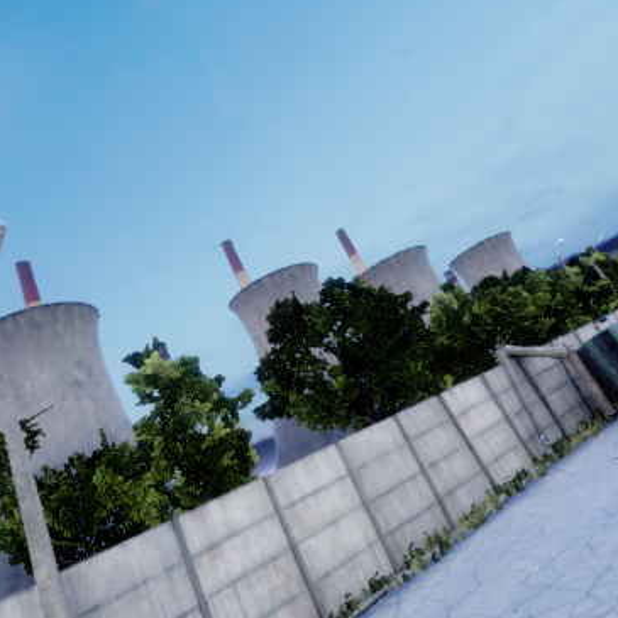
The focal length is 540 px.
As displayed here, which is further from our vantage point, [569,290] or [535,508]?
[569,290]

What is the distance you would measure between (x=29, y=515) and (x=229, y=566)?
5.30 m

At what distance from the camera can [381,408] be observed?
25527mm

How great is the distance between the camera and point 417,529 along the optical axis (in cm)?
1788

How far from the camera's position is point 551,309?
31971mm

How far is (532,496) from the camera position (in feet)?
60.5

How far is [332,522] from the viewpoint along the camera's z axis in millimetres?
16187

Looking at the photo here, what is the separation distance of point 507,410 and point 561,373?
16.7 ft

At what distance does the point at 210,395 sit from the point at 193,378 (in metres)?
0.81

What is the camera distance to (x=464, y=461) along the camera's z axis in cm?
2064

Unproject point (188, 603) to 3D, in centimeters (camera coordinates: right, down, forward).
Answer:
(-284, 657, 1294)

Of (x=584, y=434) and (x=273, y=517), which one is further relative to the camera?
(x=584, y=434)

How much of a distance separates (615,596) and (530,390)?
52.4 ft

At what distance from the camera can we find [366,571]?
16140 millimetres

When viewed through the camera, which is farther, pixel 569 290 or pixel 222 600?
pixel 569 290

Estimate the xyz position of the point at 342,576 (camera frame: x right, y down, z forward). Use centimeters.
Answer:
(72, 696, 1562)

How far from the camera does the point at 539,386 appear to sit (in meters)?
25.3

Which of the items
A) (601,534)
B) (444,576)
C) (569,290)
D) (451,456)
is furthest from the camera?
(569,290)

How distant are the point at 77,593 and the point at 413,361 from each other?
55.0ft

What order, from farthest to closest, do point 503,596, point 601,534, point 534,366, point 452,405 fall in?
point 534,366 → point 452,405 → point 601,534 → point 503,596

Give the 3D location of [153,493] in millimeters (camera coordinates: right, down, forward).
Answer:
(-4951, 5641, 17134)

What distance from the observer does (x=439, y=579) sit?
47.6 feet

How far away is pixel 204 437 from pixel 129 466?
345cm
